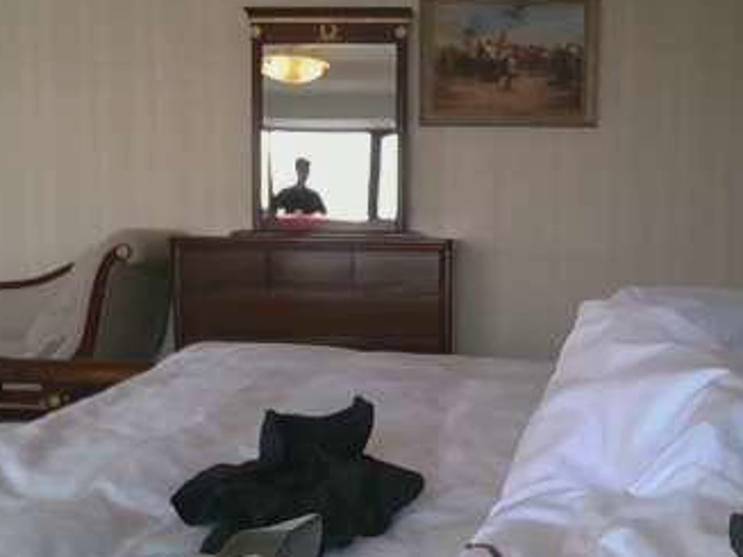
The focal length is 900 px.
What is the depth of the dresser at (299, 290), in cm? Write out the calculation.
Real span ≈ 113.0 cm
Edges: (173, 289), (450, 293)
Apparent span = sqrt((450 - 173)^2 + (293 - 289)^2) = 277 px
Distance from the camera = focal length * real span / apparent span = 900 * 113.0 / 277 = 367.1 cm
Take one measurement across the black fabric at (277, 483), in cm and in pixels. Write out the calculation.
Real span ≈ 26.6 cm
Edges: (173, 502), (392, 464)
Apparent span = sqrt((392 - 173)^2 + (502 - 464)^2) = 222 px
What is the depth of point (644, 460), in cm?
58.2
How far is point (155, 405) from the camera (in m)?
1.471
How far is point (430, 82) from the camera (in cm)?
399.4
